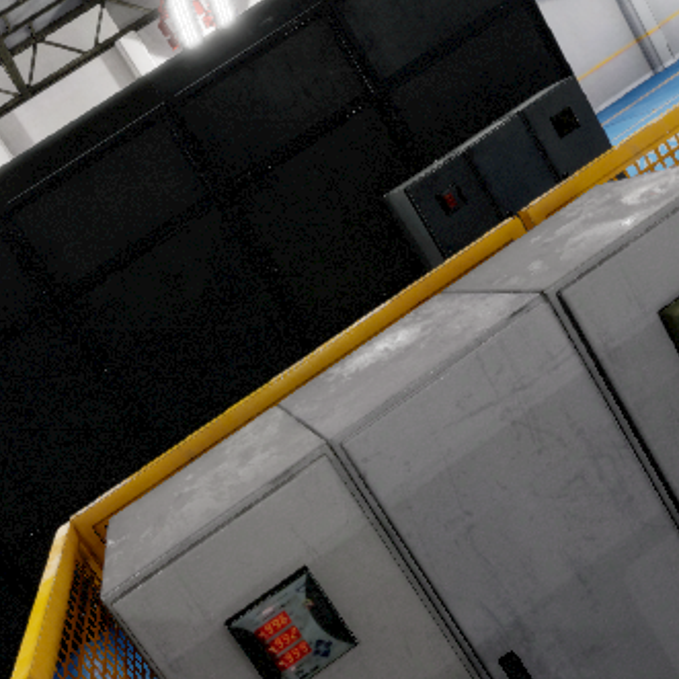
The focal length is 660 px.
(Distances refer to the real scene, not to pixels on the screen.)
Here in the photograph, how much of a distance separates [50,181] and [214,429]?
4.93m

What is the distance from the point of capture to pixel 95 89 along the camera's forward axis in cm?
1515

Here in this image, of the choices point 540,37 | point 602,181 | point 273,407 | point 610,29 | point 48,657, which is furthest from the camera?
point 610,29

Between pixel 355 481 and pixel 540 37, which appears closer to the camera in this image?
pixel 355 481

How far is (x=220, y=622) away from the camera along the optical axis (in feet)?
5.33

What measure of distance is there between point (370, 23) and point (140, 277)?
3.60 m

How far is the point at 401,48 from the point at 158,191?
118 inches

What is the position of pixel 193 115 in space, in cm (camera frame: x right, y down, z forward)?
(-152, -229, 660)

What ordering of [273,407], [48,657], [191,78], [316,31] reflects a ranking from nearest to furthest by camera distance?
[48,657] → [273,407] → [191,78] → [316,31]

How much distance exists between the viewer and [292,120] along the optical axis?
6928mm

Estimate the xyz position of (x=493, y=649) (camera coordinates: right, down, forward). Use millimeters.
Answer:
(396, 837, 1866)

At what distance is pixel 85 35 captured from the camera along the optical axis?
592 inches

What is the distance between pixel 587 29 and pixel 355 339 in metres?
19.6

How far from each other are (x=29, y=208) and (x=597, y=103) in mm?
17165

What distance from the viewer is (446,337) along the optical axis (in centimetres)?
195

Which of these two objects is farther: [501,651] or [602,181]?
[602,181]

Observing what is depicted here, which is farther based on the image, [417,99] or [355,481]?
[417,99]

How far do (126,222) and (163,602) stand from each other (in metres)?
5.50

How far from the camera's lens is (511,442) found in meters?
1.84

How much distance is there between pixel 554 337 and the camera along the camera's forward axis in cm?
186

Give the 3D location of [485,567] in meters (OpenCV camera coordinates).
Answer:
(0.37, 0.61, 1.84)

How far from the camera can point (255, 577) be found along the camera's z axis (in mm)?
1645

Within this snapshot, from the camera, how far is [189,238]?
666 centimetres
